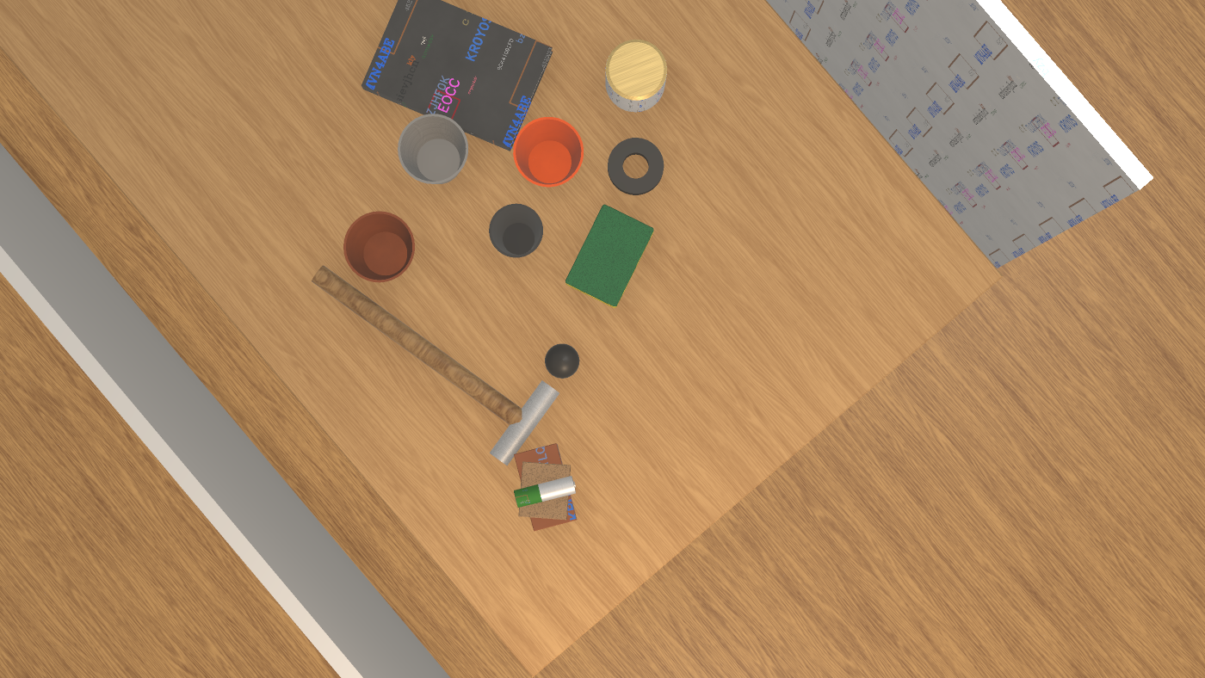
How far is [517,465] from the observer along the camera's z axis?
10.652ft

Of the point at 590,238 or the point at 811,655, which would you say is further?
the point at 811,655

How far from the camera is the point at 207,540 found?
162.56 inches

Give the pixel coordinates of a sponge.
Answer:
(609, 255)

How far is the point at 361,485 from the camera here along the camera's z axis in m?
4.134

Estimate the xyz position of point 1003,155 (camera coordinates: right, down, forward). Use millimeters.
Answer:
(507, -233, 3436)

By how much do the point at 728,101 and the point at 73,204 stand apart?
4.107 feet

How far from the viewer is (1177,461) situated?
13.577ft

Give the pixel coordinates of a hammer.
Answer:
[447, 366]

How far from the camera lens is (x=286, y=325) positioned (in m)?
3.350

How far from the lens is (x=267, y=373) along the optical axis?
13.593 ft

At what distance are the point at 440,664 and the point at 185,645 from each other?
388 millimetres

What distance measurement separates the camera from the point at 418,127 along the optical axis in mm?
3281

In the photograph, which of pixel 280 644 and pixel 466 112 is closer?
pixel 466 112

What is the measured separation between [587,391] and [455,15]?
1.613 feet

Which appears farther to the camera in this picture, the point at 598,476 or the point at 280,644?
the point at 280,644

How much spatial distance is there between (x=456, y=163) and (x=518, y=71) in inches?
5.39

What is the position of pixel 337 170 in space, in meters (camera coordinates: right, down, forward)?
(-0.328, -0.208, 3.361)

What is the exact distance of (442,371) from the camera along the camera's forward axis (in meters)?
3.324
